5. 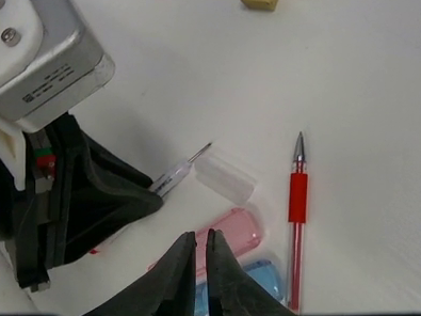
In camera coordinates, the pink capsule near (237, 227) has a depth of 25.6 centimeters.
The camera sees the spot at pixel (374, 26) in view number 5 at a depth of 24.8 centimeters.
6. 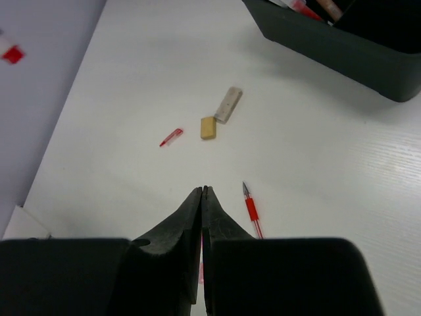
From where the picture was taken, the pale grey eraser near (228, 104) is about 39.3 centimeters away.
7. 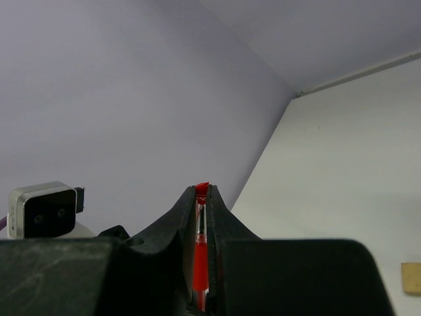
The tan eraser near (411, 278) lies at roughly 28.4 centimeters from the camera.
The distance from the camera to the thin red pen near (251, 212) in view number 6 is 33.7 centimeters.
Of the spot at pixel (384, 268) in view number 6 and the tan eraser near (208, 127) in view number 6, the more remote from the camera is the tan eraser near (208, 127) in view number 6.
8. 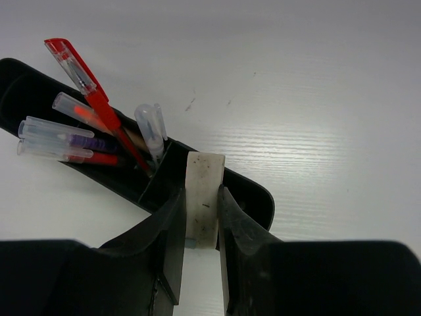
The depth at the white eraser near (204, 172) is 14.4 centimeters.
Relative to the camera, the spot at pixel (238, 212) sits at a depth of 10.6 centimeters.
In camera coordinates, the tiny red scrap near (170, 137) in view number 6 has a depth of 44.5 centimeters.
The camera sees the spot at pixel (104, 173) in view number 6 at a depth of 51.3 centimeters.
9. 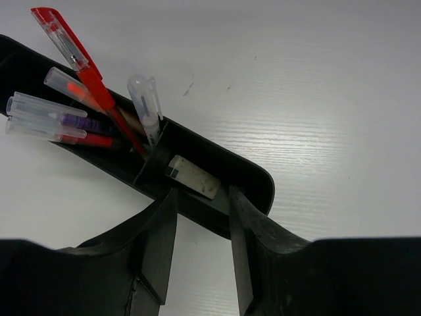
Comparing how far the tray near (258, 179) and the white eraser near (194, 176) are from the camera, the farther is the white eraser.
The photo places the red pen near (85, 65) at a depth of 15.8 centimeters.
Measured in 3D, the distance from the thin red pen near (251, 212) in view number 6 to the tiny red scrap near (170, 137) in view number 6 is 19.5 centimeters.
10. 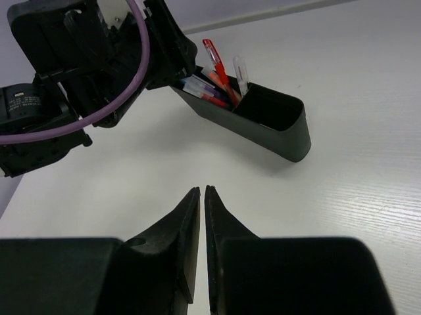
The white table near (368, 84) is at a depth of 38.0 centimeters.
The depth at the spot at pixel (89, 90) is 24.1 centimeters.
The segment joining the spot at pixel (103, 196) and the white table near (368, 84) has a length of 51.0 centimeters.
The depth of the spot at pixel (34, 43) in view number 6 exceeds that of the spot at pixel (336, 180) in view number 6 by 29.0 centimeters.
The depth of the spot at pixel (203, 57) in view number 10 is 57.4 centimeters.
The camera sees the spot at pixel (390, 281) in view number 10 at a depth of 27.9 centimeters.
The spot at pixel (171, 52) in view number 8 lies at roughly 29.7 centimeters from the camera.
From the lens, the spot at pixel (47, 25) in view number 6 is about 60.5 centimeters away.
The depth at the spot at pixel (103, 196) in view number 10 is 52.7 centimeters.
